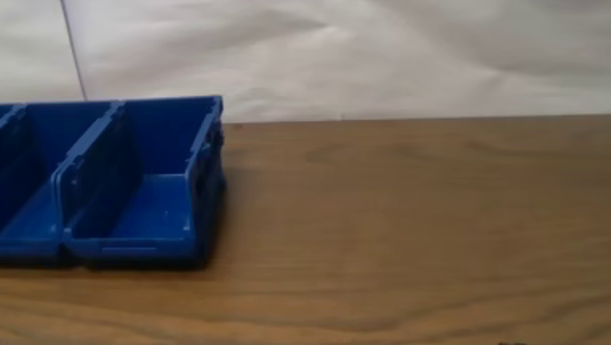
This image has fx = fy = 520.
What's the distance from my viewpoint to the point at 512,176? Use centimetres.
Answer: 50.1 centimetres.
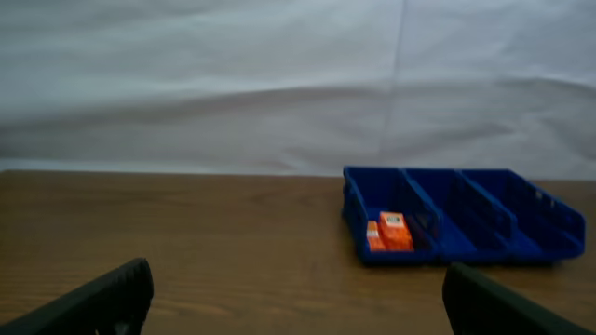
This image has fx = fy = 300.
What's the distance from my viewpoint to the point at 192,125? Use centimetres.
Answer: 60.2 centimetres.
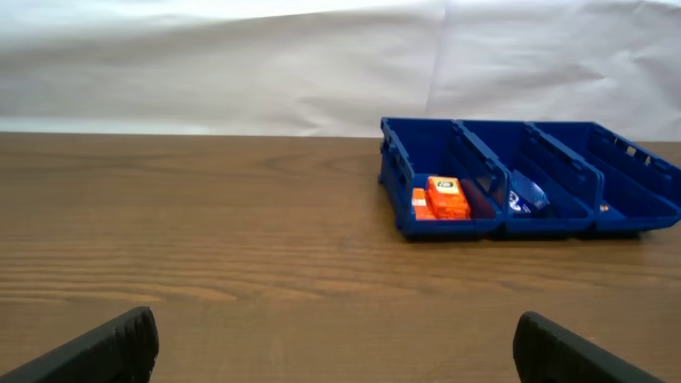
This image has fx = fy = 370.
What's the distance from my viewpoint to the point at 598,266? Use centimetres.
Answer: 37.9 centimetres.
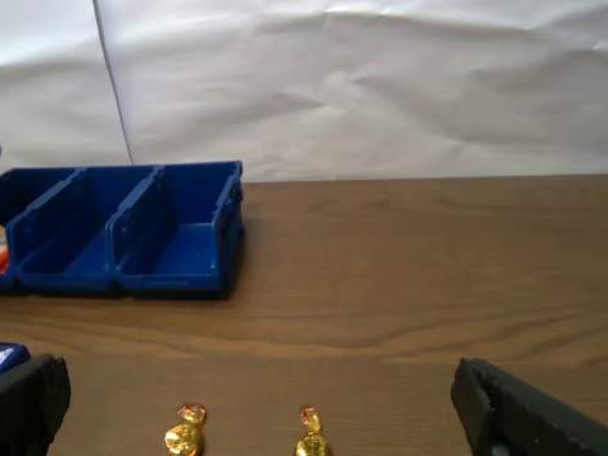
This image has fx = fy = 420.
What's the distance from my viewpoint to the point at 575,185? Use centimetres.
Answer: 58.2 centimetres.
